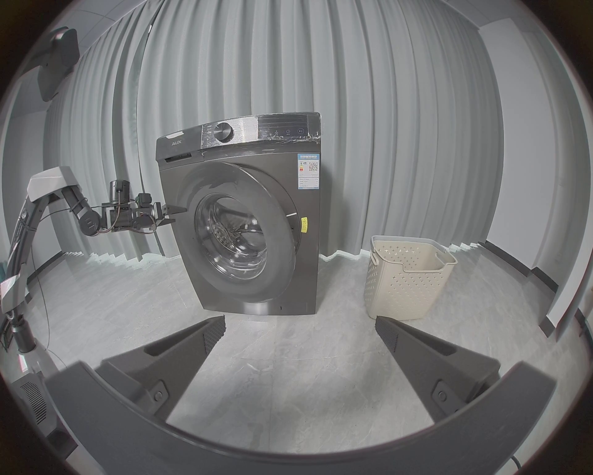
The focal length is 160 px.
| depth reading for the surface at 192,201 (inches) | 19.5 |
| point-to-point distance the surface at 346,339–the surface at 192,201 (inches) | 33.0 |
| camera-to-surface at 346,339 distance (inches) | 24.7 |
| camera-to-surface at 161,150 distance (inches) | 16.9 |
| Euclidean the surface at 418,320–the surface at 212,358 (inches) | 39.3 |
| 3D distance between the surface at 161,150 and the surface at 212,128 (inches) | 8.6 |
